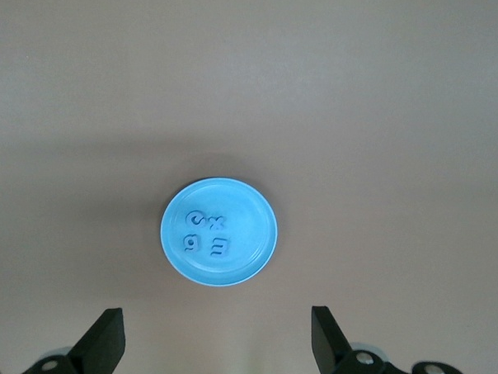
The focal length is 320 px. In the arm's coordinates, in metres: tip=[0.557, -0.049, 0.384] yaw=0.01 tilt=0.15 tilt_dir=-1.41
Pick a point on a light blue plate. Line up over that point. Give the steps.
Light blue plate: pixel (218, 224)
Where the gripper would land: (224, 172)
Offset right in the picture: about -0.011 m
Offset up in the picture: about -0.091 m
Picture right, in the arm's axes = (cos(yaw), sin(yaw)) = (cos(0.01), sin(0.01)) = (1.000, 0.010)
Picture up, in the arm's axes = (-sin(yaw), cos(yaw)) = (-0.010, 1.000)
Move = offset right * picture right + offset up * picture up = -0.011 * (1.000, 0.010) + (-0.091) * (-0.010, 1.000) = (-0.010, -0.091) m
Target = tip + move = (0.557, -0.049) + (-0.010, -0.091) = (0.547, -0.140) m
Length of the move = sqrt((-0.010)^2 + (-0.091)^2) = 0.092 m
Lined up before moving (within 0.02 m)? 0.092 >= 0.02, so no
